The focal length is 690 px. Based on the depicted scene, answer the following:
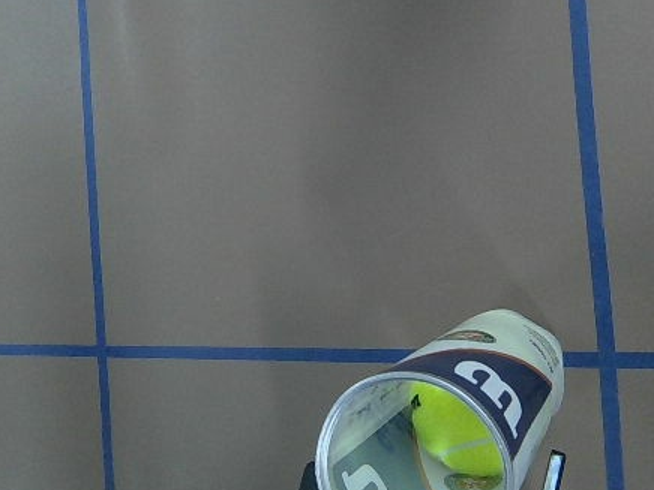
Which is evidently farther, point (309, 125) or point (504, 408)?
point (309, 125)

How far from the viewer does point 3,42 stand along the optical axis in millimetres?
631

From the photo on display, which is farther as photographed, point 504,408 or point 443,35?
point 443,35

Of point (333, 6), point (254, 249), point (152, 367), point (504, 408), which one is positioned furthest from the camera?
point (152, 367)

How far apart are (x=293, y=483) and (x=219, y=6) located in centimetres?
36.8

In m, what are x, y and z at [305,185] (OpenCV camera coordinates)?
(-0.016, -0.044, 0.509)

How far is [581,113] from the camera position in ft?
1.40

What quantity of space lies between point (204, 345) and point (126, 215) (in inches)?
5.10

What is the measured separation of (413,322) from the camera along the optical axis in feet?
1.57

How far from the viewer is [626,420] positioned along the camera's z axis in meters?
0.42

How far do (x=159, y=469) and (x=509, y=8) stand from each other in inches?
17.47

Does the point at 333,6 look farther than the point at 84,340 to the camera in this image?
No

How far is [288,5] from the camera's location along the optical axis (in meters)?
0.51

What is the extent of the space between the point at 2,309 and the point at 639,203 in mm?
546

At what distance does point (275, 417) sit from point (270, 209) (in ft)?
0.52

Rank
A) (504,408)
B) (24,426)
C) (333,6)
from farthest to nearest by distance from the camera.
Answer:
(24,426), (333,6), (504,408)

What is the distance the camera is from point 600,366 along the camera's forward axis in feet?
1.41

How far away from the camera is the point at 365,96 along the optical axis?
486 mm

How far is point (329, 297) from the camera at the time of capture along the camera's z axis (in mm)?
504

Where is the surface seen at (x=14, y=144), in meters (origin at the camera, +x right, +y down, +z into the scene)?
(-0.285, -0.092, 0.630)

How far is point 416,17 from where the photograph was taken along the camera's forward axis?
468 mm

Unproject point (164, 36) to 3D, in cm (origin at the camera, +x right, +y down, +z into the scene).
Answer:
(-13.2, -16.9, 55.6)

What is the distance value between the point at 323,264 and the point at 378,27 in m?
0.17
